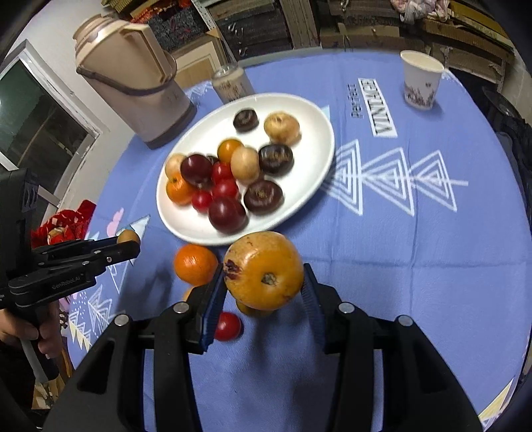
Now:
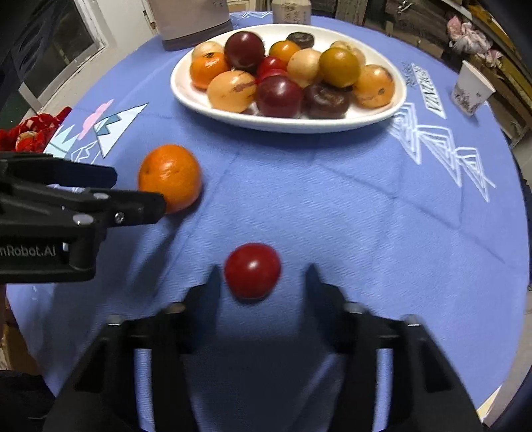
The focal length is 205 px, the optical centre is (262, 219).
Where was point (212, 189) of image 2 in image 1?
hidden
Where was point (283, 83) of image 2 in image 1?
[223, 206]
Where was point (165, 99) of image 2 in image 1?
hidden
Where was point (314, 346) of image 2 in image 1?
[281, 376]
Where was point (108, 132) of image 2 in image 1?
hidden
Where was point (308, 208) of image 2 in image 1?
hidden
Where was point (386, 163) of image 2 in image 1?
[324, 231]
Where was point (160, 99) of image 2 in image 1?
[157, 211]
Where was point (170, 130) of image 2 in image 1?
[170, 242]
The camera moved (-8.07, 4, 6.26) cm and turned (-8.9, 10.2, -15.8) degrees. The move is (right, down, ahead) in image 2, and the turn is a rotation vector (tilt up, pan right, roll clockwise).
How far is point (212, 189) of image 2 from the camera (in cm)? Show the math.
In image 1: hidden, so can't triangulate
Estimated depth ~ 15.0 cm
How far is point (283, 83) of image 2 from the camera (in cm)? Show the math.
In image 1: (223, 206)
Lens distortion: too large to triangulate
Estimated depth ~ 12.3 cm
